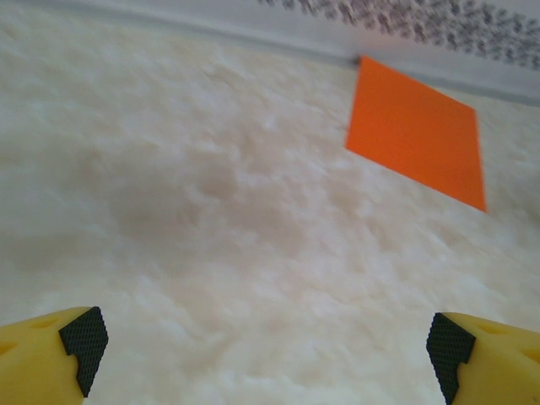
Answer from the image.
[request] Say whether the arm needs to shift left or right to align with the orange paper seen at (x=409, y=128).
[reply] right
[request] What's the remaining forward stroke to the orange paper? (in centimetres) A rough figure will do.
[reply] around 37 centimeters
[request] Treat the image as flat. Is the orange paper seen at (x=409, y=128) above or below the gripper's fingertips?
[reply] above
